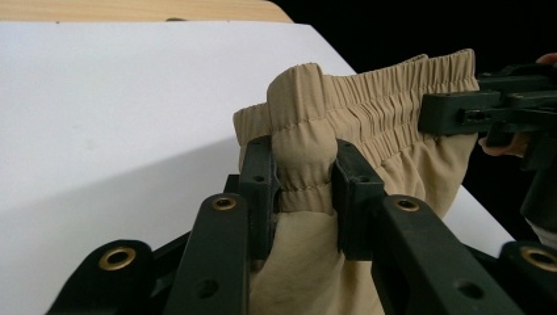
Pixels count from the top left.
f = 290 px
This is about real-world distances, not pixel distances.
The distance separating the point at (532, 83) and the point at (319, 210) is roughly 18.8 centimeters.
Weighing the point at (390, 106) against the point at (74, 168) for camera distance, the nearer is the point at (390, 106).
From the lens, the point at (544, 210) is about 20.3 centimeters away.
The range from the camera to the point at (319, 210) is 9.7 centimeters.
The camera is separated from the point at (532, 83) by 18.5 centimeters.
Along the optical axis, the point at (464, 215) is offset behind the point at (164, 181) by 17.9 centimeters.
